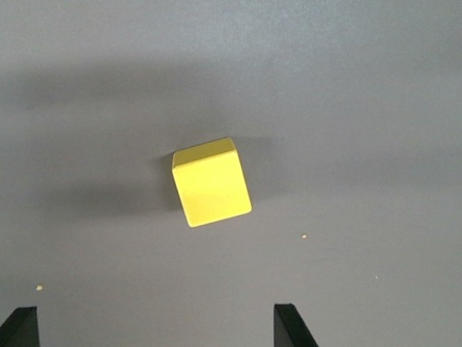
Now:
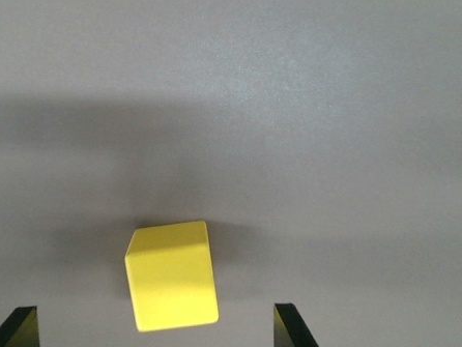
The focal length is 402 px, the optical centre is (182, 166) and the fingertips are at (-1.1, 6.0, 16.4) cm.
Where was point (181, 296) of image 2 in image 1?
[220, 195]
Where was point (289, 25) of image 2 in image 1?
out of view
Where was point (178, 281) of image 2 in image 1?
[216, 183]
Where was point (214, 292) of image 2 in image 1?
[246, 188]
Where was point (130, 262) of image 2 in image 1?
[176, 173]
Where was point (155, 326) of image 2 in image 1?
[203, 221]
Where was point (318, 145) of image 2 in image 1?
[317, 60]
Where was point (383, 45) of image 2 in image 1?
out of view
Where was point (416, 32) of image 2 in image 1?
out of view
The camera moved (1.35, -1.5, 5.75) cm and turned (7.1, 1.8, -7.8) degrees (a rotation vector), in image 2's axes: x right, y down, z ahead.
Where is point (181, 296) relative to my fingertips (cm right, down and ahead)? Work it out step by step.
Match in image 1: (220, 195)
Lens distortion: small
Corrected for the turn = (220, 195) rotated by (-7.1, -1.8, 7.8) degrees = (200, 250)
Disparity in y = 250 - 296 = -46 px
Pixels from centre = 250 - 166 = 84 px
Depth = (focal length * move down - pixels from centre * move ahead) / disparity = (402 * (-1.5) - 84 * 5.75) / (-46) = (-603 - 483) / (-46) = -1086 / (-46) = 23.6 cm
Right of the camera = (x - centre x) * depth / focal length = (181 - 182) * 23.6 / 402 = -0.1 cm
Down from the camera = (y - centre y) * depth / focal length = (296 - 166) * 23.6 / 402 = 7.6 cm
From the fingertips = (right, down, depth) - fingertips = (-0.1, 7.6, 23.6) - (-1.1, 6.0, 16.4) = (1.0, 1.6, 7.2) cm
Between the fingers? no
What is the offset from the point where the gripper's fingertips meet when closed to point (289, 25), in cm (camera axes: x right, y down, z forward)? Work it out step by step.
Match in image 1: out of view, so can't triangulate
Depth by eye: about 24.8 cm
Right of the camera = (x - centre x) * depth / focal length = (289 - 182) * 24.8 / 402 = 6.6 cm
Down from the camera = (y - centre y) * depth / focal length = (25 - 166) * 24.8 / 402 = -8.7 cm
From the fingertips = (right, down, depth) - fingertips = (6.6, -8.7, 24.8) - (-1.1, 6.0, 16.4) = (7.7, -14.7, 8.4) cm
Between the fingers? no
